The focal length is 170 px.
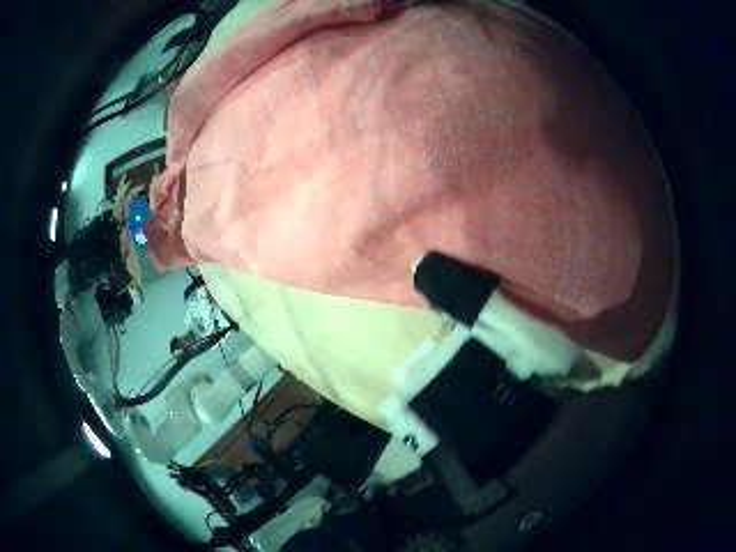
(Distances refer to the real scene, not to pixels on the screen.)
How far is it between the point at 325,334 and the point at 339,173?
13.1cm

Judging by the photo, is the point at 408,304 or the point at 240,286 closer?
the point at 408,304

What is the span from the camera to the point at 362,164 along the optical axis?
0.210 feet

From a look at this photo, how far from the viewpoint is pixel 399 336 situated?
10.1 centimetres

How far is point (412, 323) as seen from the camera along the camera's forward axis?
3.54 inches

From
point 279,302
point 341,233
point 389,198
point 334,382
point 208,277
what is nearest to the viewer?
point 389,198

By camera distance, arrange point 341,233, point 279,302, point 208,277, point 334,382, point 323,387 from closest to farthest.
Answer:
point 341,233
point 279,302
point 334,382
point 323,387
point 208,277

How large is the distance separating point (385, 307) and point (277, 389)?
73.55 inches

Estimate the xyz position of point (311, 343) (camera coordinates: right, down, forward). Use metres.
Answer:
(-0.056, 0.081, 0.180)

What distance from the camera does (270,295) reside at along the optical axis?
17.9 cm

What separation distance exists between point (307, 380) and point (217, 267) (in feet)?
0.964

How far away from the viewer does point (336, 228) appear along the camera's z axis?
3.41 inches

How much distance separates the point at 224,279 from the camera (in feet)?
0.961

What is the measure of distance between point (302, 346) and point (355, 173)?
0.676 ft

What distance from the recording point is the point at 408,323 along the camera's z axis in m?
0.092

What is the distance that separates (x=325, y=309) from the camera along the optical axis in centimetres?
12.9

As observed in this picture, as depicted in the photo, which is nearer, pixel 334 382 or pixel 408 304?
pixel 408 304

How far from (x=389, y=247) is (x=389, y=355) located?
0.081 m

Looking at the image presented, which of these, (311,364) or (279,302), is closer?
(279,302)

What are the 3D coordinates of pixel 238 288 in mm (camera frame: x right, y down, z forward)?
(-209, 29, 253)

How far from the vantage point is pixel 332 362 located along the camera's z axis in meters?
0.177

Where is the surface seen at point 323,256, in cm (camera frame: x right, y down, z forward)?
(-2.3, -0.9, 10.2)

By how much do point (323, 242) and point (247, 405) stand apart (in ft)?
6.358
